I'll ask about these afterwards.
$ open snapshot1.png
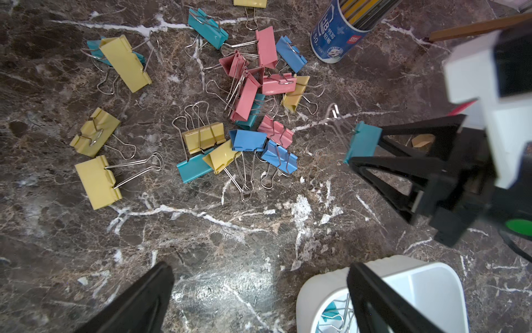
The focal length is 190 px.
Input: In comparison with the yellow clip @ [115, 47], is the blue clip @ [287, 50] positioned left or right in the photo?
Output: right
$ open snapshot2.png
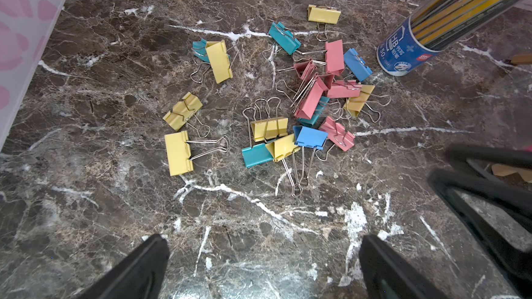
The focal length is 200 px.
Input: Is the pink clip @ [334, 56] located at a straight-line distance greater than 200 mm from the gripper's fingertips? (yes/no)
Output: yes
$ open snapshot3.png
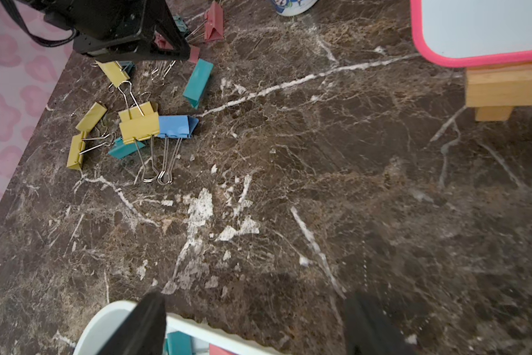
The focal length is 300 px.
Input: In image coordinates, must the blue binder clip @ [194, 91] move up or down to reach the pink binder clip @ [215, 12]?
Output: up
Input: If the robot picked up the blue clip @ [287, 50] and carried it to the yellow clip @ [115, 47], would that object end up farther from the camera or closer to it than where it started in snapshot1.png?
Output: closer
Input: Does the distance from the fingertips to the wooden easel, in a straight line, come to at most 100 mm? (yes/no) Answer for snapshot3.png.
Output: no
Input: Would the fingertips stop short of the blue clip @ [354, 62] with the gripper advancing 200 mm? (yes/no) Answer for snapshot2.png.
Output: yes
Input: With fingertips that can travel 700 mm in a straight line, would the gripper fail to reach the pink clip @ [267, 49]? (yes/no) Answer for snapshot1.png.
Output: no
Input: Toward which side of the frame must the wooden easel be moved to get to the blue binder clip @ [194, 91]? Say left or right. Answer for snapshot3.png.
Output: left
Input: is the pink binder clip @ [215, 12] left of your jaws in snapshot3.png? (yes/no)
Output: yes
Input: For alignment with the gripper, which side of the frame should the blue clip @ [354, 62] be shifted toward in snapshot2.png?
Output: left
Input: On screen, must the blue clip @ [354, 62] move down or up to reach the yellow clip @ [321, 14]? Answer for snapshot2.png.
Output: up
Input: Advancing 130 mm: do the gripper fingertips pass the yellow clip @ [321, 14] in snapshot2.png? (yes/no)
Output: no
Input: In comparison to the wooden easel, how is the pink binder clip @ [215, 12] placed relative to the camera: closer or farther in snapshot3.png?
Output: farther
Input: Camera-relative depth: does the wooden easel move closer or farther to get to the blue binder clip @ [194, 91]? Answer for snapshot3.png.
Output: farther
